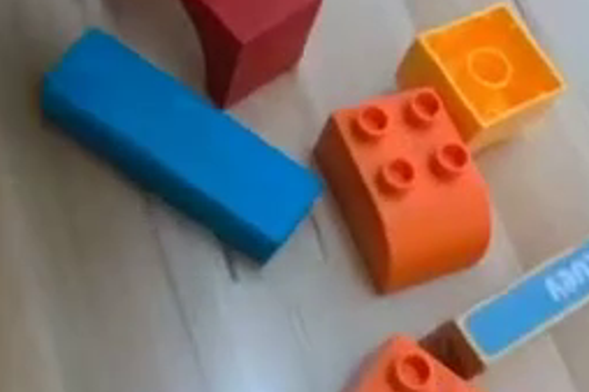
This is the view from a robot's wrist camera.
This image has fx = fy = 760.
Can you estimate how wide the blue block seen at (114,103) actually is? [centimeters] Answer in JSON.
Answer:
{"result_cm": 2.7}
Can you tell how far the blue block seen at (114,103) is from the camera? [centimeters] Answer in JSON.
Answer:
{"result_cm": 19.5}
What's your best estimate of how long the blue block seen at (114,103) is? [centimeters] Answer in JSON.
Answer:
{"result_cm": 7.4}
